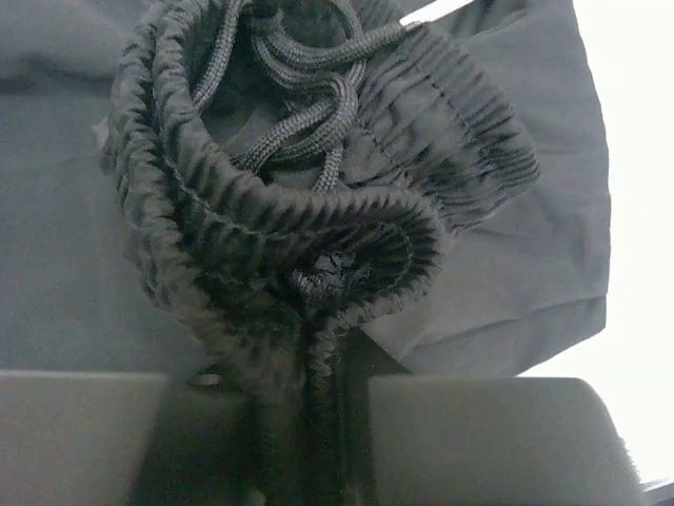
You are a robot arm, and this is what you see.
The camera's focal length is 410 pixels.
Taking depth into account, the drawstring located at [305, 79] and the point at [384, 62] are 1in apart.
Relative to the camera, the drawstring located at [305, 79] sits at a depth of 5in.
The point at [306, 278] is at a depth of 4in.
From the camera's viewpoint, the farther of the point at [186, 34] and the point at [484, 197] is the point at [484, 197].
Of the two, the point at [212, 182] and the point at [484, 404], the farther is the point at [212, 182].
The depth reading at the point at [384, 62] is 5in.
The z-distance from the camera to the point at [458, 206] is 5in.
